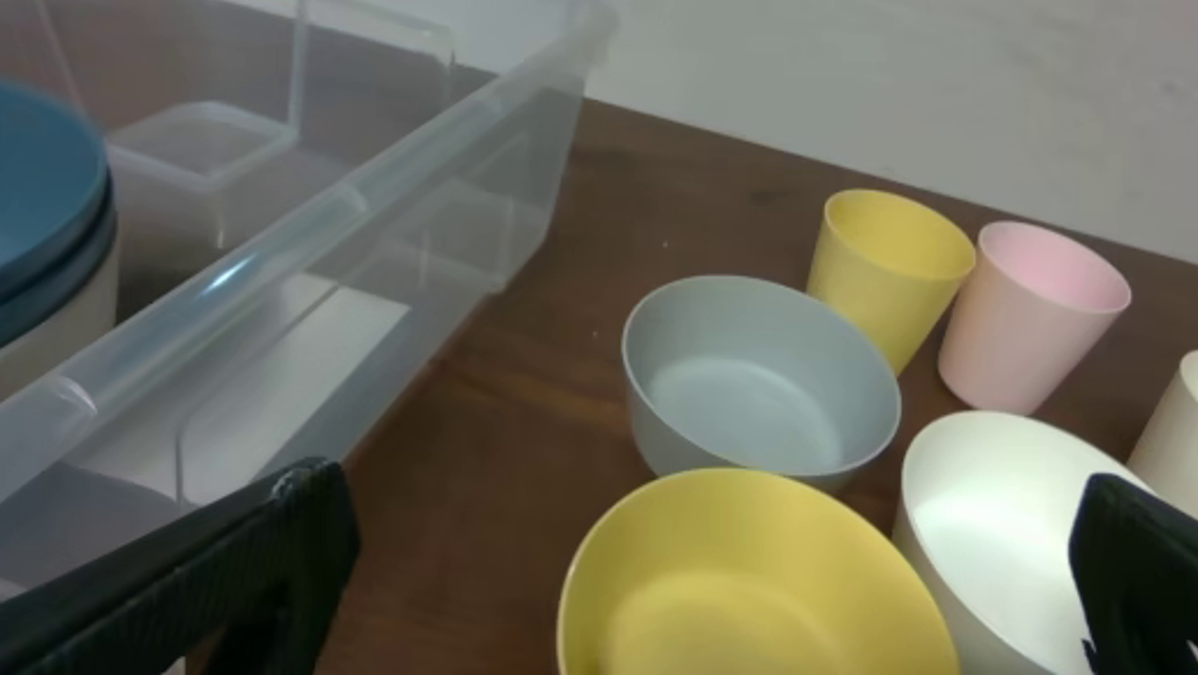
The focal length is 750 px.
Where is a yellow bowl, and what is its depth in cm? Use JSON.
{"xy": [738, 578], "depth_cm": 27.0}
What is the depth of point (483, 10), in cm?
38.6
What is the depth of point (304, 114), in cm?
43.7
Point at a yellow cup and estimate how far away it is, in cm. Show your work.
Location: (886, 221)
Edges: (823, 223), (944, 312)
Apparent size = sqrt((944 - 823)^2 + (312 - 223)^2) = 150 px
Real size ≈ 7.1 cm
Distance from the camera = focal length * real size / apparent size = 750 * 7.1 / 150 = 35.5 cm
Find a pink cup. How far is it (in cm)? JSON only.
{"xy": [1041, 302], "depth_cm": 34.1}
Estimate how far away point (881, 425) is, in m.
0.32
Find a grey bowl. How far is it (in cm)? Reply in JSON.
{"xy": [763, 383], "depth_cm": 36.6}
